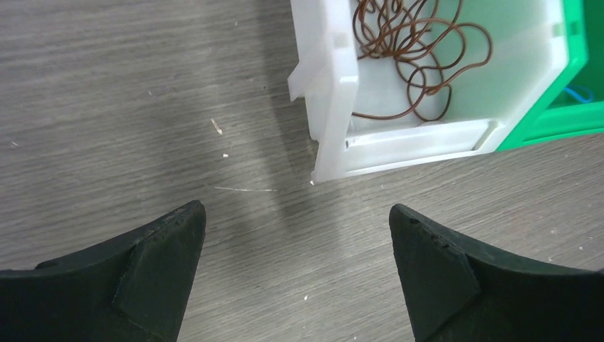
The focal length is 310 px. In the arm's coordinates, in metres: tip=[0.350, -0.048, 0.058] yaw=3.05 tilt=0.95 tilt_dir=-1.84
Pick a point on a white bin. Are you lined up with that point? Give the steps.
White bin: at (345, 85)
Going straight down, the gripper lands at: (281, 205)
Error right in the picture ≈ 0.011 m
Error up in the picture ≈ 0.050 m
Picture right, in the arm's axes = (cos(yaw), sin(yaw)) = (cos(3.05), sin(3.05)) = (-0.996, 0.091)
Picture up, in the arm's axes = (-sin(yaw), cos(yaw)) = (-0.091, -0.996)
Move = error right · picture right + error up · picture up = 0.011 · (-0.996, 0.091) + 0.050 · (-0.091, -0.996) = (-0.016, -0.049) m
Target = tip + move = (0.350, -0.048) + (-0.016, -0.049) = (0.334, -0.097) m
Distance to move = √((-0.016)² + (-0.049)²) = 0.052 m
Lined up (within 0.02 m)? 0.052 ≥ 0.02, so no
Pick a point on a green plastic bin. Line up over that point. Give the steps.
Green plastic bin: at (560, 117)
Going straight down, the gripper lands at: (281, 205)
Error right in the picture ≈ 0.169 m
Error up in the picture ≈ 0.055 m
Picture right, in the arm's axes = (cos(yaw), sin(yaw)) = (cos(3.05), sin(3.05)) = (-0.996, 0.091)
Picture up, in the arm's axes = (-sin(yaw), cos(yaw)) = (-0.091, -0.996)
Move = error right · picture right + error up · picture up = 0.169 · (-0.996, 0.091) + 0.055 · (-0.091, -0.996) = (-0.173, -0.039) m
Target = tip + move = (0.350, -0.048) + (-0.173, -0.039) = (0.177, -0.087) m
Distance to move = √((-0.173)² + (-0.039)²) = 0.177 m
Lined up before moving (within 0.02 m)? 0.177 ≥ 0.02, so no
